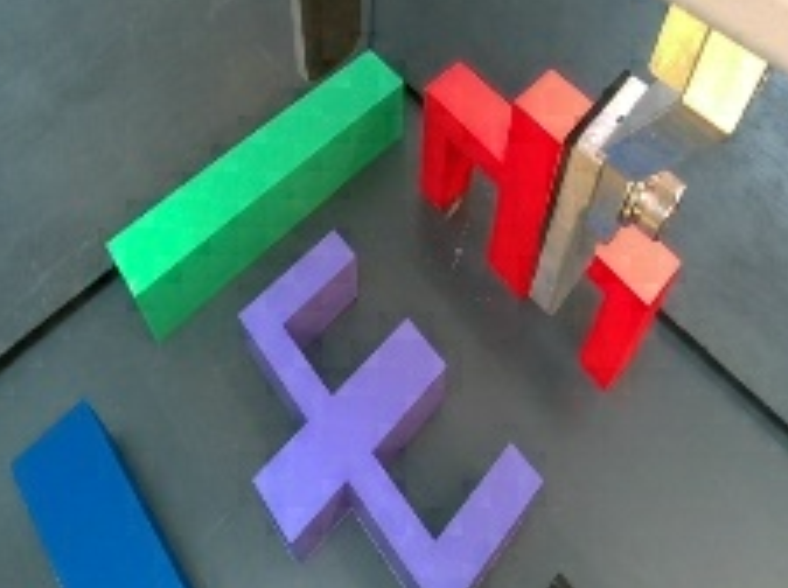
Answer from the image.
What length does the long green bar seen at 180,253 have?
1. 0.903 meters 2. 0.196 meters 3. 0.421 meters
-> 2
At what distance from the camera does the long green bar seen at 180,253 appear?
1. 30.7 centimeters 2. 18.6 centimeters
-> 1
